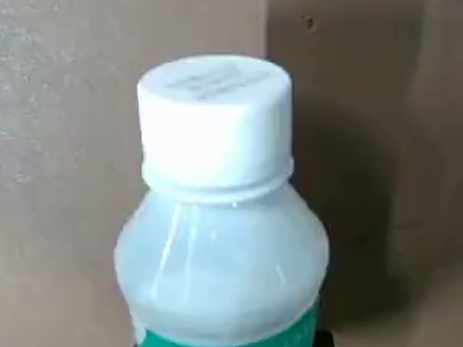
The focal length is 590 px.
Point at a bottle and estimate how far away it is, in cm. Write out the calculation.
Position in the image: (220, 254)
Opposite edges: (115, 272), (317, 294)
Apparent size = √((317 - 115)² + (294 - 272)²) = 203 px
Real size ≈ 3.9 cm
Distance = focal length × real size / apparent size = 590 × 3.9 / 203 = 11.3 cm
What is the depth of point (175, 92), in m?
0.102
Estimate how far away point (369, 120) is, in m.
0.148
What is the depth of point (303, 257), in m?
0.111
